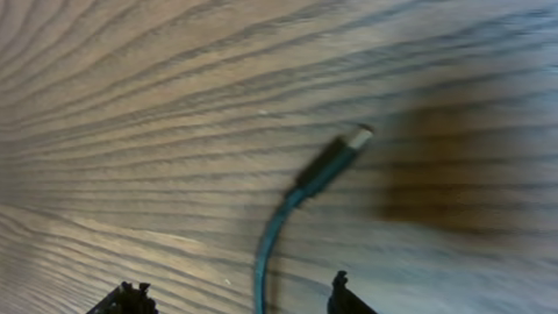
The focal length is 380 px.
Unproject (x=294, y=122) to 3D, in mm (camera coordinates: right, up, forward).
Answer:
(5, 12, 134)

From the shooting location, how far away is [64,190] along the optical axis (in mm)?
193

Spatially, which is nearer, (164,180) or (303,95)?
(303,95)

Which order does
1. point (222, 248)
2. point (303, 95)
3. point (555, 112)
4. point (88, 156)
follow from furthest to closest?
point (88, 156) → point (222, 248) → point (303, 95) → point (555, 112)

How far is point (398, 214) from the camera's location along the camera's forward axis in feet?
0.40

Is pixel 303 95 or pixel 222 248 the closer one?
pixel 303 95

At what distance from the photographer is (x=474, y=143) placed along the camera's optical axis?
4.43 inches

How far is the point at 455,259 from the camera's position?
0.12 meters

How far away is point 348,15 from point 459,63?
0.04 m

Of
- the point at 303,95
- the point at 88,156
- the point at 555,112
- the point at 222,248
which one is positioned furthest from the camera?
the point at 88,156

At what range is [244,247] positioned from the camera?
148 millimetres

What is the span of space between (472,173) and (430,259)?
29 mm

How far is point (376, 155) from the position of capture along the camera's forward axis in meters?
0.12

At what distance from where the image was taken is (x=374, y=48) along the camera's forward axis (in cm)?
12.1

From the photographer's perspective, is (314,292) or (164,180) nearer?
(314,292)

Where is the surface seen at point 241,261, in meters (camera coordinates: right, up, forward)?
(-0.015, -0.042, 0.149)

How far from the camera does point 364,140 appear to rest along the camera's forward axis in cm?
12.5

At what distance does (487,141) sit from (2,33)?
0.795ft

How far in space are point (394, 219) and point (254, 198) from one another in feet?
0.17

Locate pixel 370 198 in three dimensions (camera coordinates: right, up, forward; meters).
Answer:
(0.029, -0.014, 0.126)

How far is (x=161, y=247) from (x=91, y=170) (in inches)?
2.18

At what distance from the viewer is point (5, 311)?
235 millimetres

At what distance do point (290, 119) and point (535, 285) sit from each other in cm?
8.6
